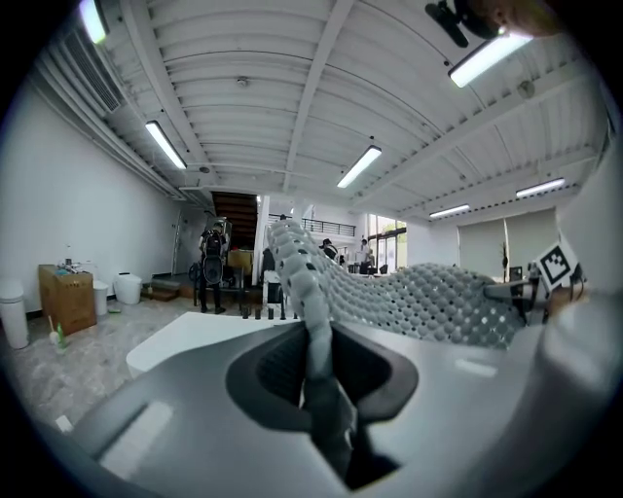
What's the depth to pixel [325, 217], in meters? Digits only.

5.71

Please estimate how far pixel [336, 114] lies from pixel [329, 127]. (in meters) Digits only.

0.25

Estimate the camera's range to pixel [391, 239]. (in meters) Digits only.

5.05

